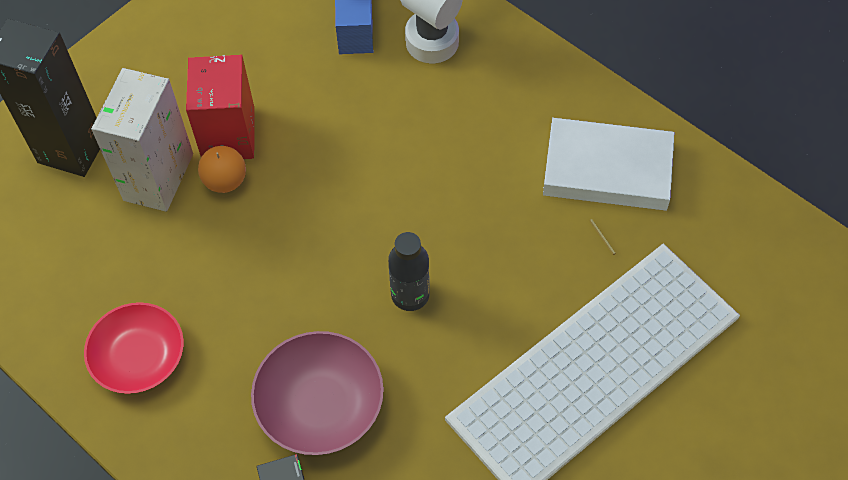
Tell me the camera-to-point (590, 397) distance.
4.6 ft
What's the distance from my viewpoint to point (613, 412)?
4.6 ft
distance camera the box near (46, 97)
4.7 ft
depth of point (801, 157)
7.6 ft
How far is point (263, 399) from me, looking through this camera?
4.6 ft
